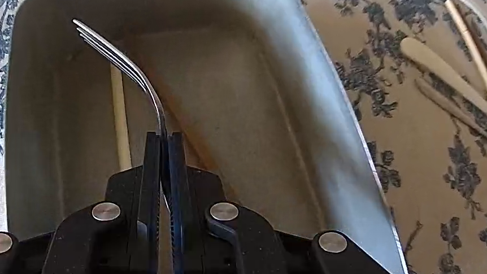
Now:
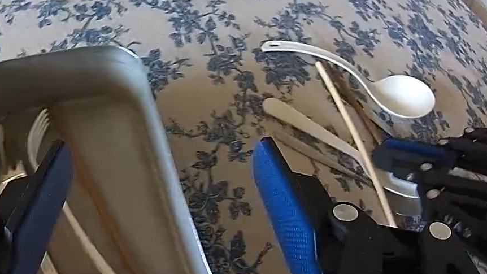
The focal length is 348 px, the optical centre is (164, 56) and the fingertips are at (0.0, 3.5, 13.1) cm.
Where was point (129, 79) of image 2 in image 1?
out of view
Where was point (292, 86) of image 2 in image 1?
[423, 25]
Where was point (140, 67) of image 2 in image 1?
out of view
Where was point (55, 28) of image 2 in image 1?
out of view
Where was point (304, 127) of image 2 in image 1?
[443, 75]
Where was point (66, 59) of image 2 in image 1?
out of view
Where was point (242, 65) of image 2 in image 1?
out of view
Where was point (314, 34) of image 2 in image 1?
out of view
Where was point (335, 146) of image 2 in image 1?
[473, 101]
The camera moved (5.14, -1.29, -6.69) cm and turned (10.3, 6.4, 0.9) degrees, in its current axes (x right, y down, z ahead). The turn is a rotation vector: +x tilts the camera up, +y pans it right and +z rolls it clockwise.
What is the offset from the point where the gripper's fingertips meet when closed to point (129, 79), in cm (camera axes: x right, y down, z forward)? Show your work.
Match in image 1: out of view, so can't triangulate
Depth by eye: about 24.8 cm
Right of the camera = (x - centre x) * depth / focal length = (129 - 164) * 24.8 / 348 = -2.5 cm
Down from the camera = (y - centre y) * depth / focal length = (79 - 56) * 24.8 / 348 = 1.6 cm
From the fingertips = (right, down, depth) - fingertips = (-2.5, 1.6, 24.8) - (0.0, 3.5, 13.1) = (-2.5, -1.9, 11.7) cm
Would closing now pinch that exact spot? no
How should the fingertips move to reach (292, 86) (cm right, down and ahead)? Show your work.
Match in image 1: (423, 25)
Lens distortion: too large to triangulate
Depth by eye: about 28.7 cm
Right of the camera: about 11.1 cm
Down from the camera: about 2.5 cm
From the fingertips = (right, down, depth) - fingertips = (11.1, 2.5, 28.7) - (0.0, 3.5, 13.1) = (11.1, -1.0, 15.6) cm
Would closing now pinch that exact spot? no
